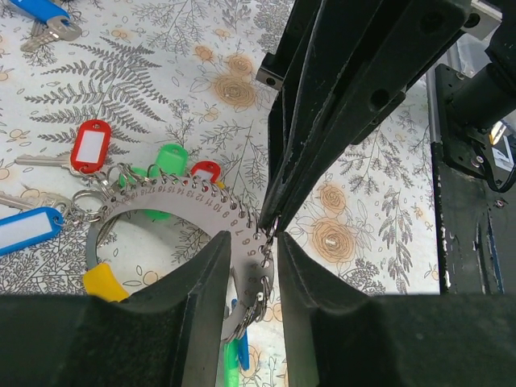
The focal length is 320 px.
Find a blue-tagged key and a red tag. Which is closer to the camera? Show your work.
Blue-tagged key: at (27, 229), depth ≈ 19.1 cm
Red tag: at (93, 135), depth ≈ 23.2 cm
Depths: 19.1 < 23.2
Closer to the camera: blue-tagged key
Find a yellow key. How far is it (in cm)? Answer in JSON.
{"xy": [101, 284], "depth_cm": 17.8}
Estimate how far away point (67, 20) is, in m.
0.278
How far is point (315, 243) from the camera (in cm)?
25.4
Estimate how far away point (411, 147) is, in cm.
35.6
